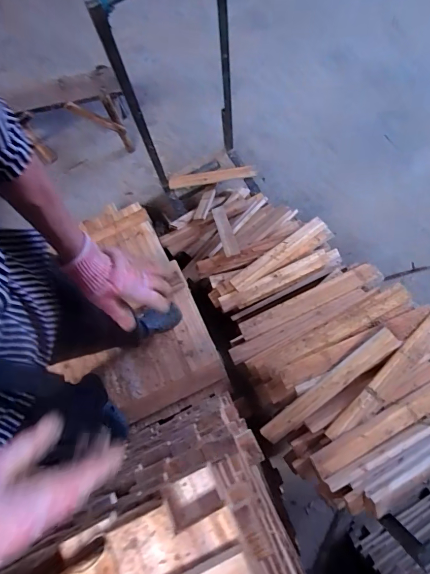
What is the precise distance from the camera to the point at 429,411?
104.5cm

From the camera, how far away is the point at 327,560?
5.474ft

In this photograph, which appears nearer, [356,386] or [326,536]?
[356,386]

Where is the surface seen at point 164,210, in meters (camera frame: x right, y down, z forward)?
(-0.302, -0.463, 2.180)

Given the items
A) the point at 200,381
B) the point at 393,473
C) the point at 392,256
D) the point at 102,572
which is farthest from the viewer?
the point at 392,256

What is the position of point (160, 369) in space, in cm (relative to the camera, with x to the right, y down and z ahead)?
(-18.1, 27.3, 125.1)

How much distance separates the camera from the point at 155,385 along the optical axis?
123.8 centimetres

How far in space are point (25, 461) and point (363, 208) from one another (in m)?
2.166

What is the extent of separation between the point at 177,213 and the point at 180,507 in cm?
182.1

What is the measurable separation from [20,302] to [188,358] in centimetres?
85.6

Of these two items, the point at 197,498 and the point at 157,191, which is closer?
the point at 197,498

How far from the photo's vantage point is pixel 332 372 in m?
1.069

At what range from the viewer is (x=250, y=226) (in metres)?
1.803

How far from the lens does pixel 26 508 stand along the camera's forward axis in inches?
12.69

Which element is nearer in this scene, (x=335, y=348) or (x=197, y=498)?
(x=197, y=498)

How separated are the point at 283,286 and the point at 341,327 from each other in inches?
15.56

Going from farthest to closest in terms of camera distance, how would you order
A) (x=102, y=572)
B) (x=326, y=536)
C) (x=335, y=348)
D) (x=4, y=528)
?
1. (x=326, y=536)
2. (x=335, y=348)
3. (x=102, y=572)
4. (x=4, y=528)

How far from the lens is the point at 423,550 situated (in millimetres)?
736

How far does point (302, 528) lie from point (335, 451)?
45.82 inches

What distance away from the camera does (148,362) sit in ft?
4.122

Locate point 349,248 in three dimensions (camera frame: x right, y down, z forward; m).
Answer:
(0.794, -0.228, 2.118)

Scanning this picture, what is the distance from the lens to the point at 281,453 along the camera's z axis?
6.454ft
